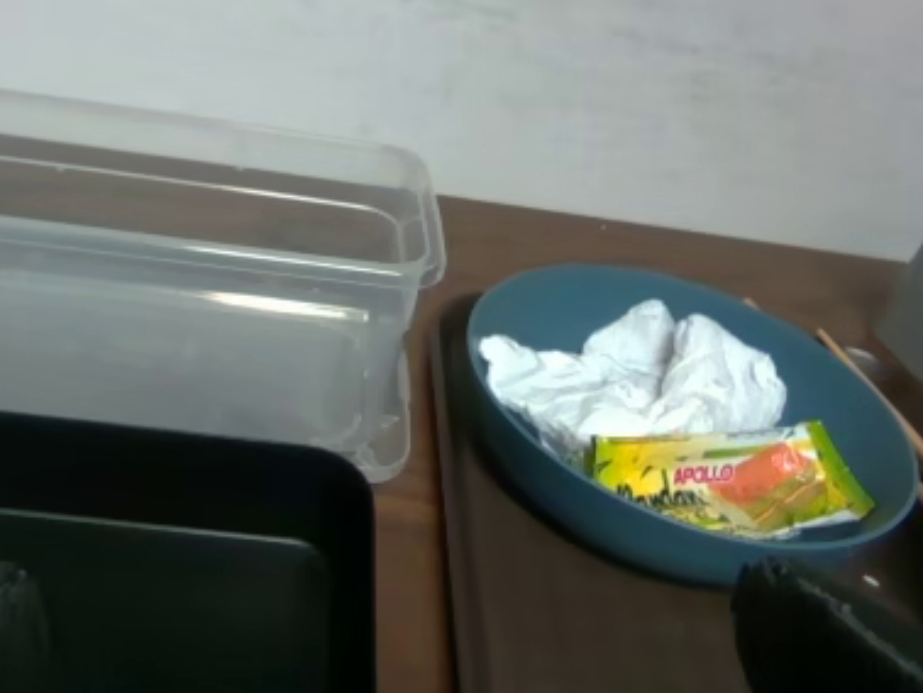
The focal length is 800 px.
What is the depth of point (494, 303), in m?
0.407
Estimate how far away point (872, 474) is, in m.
0.346
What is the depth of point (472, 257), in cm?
54.2
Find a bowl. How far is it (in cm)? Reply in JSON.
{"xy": [550, 306], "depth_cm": 43.4}
